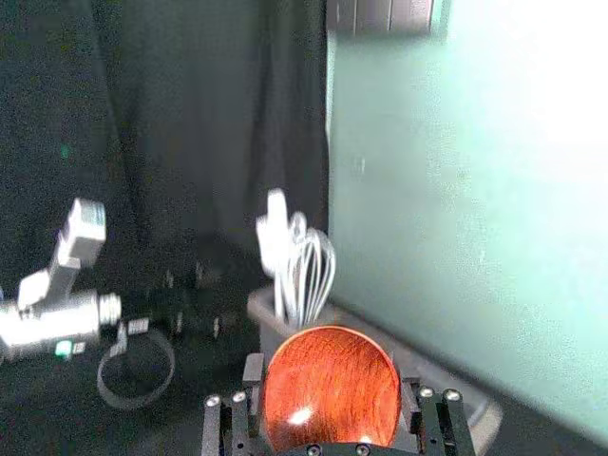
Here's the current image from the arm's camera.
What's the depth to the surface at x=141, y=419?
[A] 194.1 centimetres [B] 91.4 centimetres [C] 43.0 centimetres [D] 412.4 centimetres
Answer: [C] 43.0 centimetres
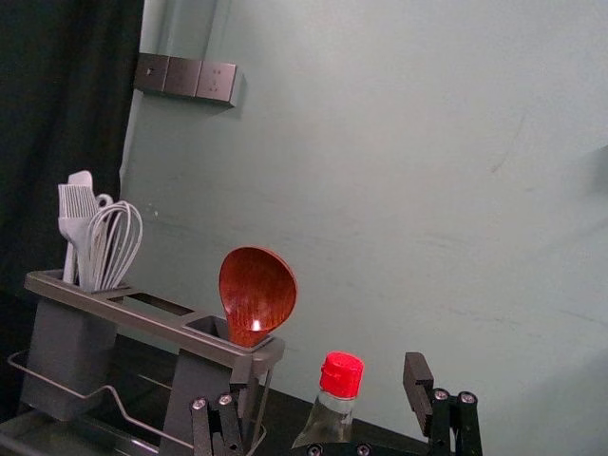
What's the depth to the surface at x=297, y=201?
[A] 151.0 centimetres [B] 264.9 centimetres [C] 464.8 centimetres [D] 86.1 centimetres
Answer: [D] 86.1 centimetres
